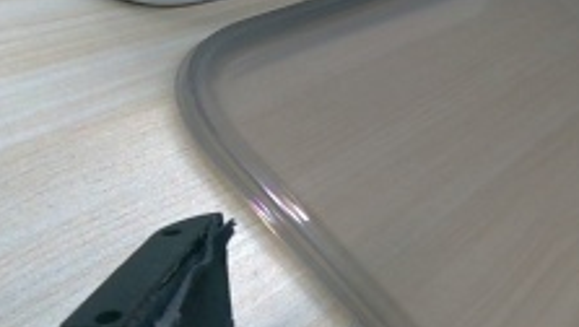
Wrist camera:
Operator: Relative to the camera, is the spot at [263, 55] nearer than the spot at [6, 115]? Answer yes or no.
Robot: no
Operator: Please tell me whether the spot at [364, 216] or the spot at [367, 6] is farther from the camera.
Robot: The spot at [367, 6], it's more distant.
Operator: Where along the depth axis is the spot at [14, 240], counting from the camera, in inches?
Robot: 5.4 inches from the camera.
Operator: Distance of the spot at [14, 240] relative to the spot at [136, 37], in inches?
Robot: About 3.1 inches apart.
